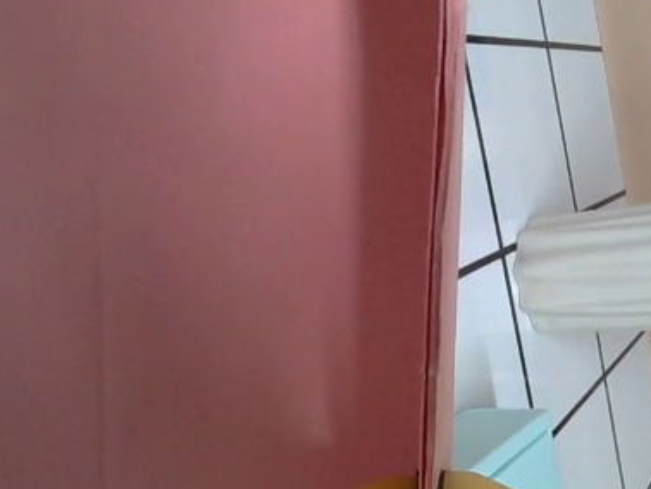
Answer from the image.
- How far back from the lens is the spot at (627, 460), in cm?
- 41 centimetres
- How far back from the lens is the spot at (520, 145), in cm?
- 34 centimetres
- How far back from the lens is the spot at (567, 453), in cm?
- 34 centimetres
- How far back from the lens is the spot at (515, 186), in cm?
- 33 centimetres
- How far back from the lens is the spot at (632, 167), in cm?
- 47 centimetres
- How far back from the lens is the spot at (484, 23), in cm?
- 32 centimetres
